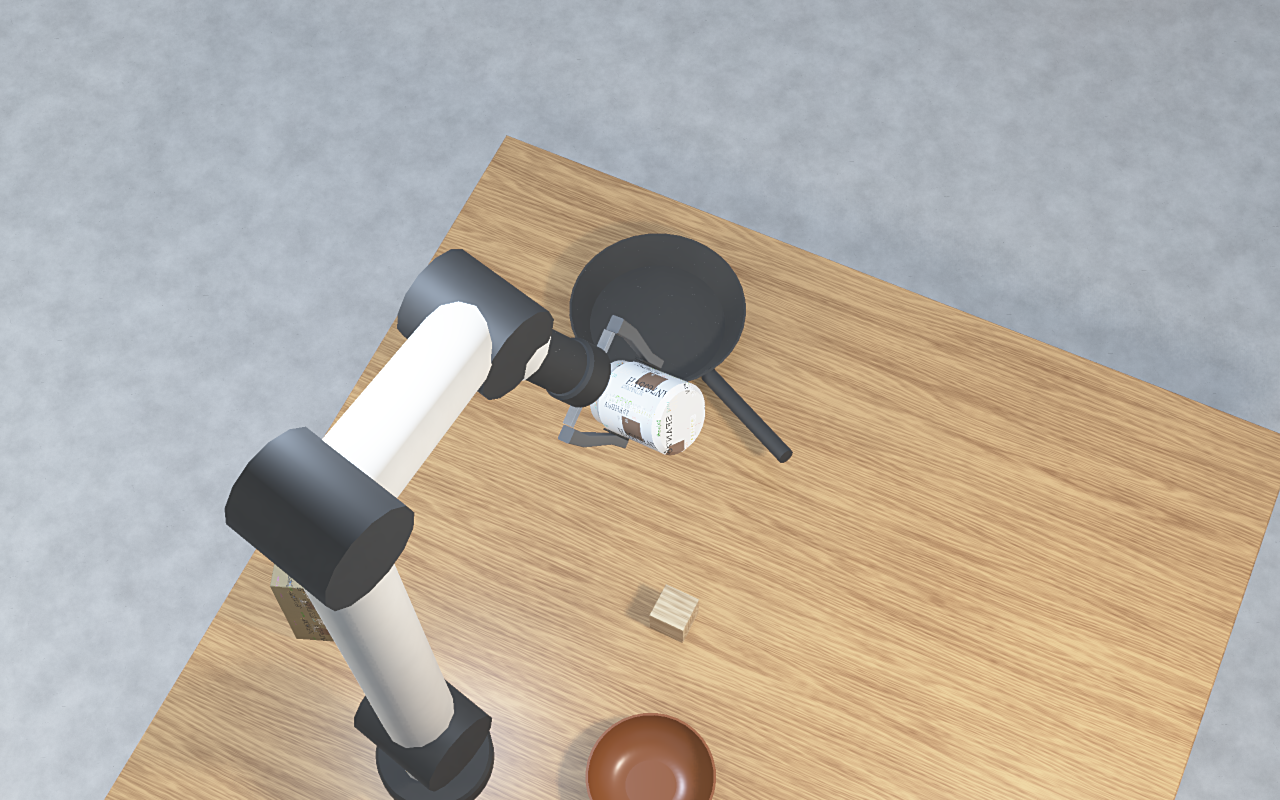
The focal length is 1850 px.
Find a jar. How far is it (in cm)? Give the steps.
Pixel: (651, 407)
Edge pixels: (607, 388), (700, 428)
Span in the image = sqrt((700 - 607)^2 + (428 - 388)^2) = 101 px
Real span ≈ 11.4 cm
Depth = focal length * real span / span in the image = 1850 * 11.4 / 101 = 208.8 cm
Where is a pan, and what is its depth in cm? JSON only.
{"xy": [670, 313], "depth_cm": 254.7}
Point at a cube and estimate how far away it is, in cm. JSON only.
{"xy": [674, 613], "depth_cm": 230.1}
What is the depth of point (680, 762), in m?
2.25
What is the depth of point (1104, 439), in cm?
245.8
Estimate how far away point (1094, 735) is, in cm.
227.3
